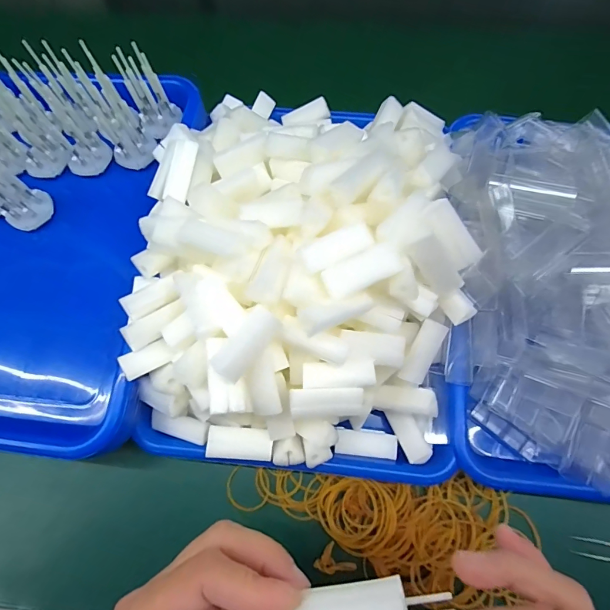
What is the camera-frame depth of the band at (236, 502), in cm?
29.6
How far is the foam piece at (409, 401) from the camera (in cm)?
29.3
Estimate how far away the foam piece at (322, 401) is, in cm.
24.3
